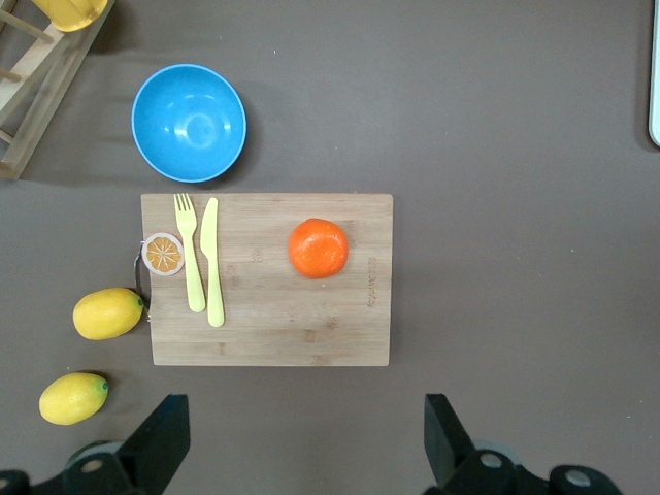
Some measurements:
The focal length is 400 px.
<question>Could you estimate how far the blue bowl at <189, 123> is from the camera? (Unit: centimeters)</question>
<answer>50.5 cm</answer>
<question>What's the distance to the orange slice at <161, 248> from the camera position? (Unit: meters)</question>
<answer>0.525 m</answer>
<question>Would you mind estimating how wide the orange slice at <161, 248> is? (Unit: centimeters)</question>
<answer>5.5 cm</answer>
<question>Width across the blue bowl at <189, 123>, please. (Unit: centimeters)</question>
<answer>13.1 cm</answer>
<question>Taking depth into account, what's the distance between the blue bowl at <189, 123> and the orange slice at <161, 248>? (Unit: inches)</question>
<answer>6.5 in</answer>
